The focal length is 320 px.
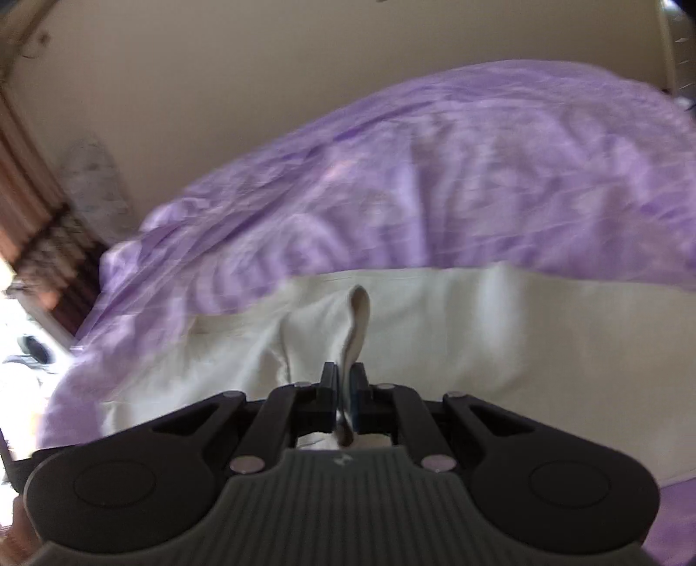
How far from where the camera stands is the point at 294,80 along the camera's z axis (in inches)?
53.40

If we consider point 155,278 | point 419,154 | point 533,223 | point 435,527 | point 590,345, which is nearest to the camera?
point 435,527

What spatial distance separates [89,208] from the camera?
1.411m

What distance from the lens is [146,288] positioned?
1.933 feet

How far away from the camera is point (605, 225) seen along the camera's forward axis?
0.787 ft

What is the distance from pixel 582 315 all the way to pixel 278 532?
26.6 cm

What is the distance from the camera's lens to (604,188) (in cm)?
26.3

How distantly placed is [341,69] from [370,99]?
2.461 ft

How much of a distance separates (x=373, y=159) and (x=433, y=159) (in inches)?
5.55

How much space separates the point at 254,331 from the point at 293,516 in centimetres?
34.9

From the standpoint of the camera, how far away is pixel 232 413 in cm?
7.8

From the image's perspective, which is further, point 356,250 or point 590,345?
point 356,250

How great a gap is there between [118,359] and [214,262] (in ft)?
0.817

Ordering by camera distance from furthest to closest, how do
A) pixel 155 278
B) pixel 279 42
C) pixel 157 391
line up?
pixel 279 42, pixel 155 278, pixel 157 391

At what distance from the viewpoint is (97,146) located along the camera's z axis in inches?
53.09

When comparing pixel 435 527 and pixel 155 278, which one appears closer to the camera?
pixel 435 527

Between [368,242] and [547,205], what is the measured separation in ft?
0.715

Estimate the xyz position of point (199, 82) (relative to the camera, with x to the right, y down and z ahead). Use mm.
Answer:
(-733, -1062, 1300)

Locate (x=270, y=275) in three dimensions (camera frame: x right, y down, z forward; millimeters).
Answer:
(-100, -21, 445)

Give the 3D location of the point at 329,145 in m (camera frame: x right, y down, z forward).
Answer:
(-0.034, -0.350, 0.731)

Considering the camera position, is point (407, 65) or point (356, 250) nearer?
point (356, 250)

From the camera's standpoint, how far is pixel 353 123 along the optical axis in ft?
2.443

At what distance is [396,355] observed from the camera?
0.908 ft
